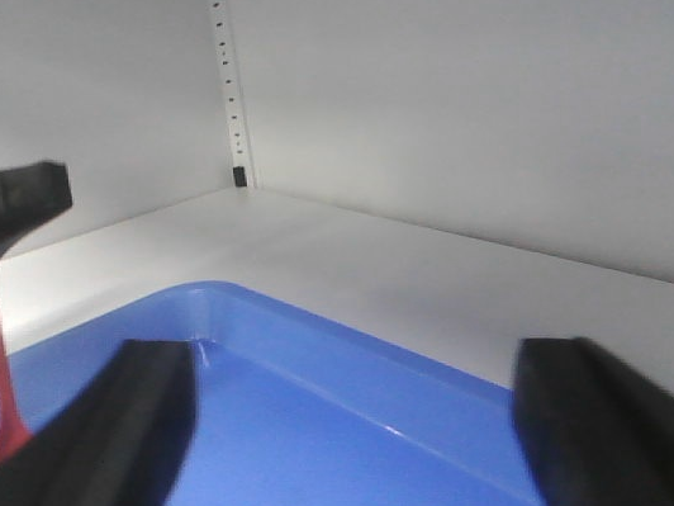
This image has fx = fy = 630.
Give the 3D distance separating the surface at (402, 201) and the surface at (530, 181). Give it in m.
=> 0.130
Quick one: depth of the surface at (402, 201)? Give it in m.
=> 0.552
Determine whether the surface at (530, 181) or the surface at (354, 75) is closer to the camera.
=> surface at (530, 181)
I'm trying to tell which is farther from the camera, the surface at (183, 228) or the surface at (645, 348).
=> surface at (183, 228)
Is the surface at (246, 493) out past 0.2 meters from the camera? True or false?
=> true
